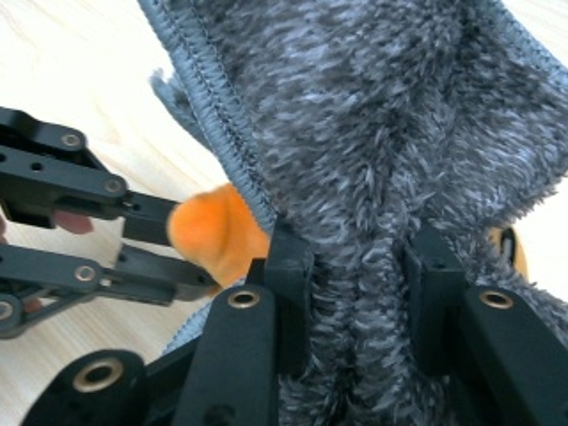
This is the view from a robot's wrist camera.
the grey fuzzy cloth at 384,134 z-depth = 8 cm
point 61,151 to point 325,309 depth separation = 7 cm
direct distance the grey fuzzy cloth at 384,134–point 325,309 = 4 cm
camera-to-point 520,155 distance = 9 cm
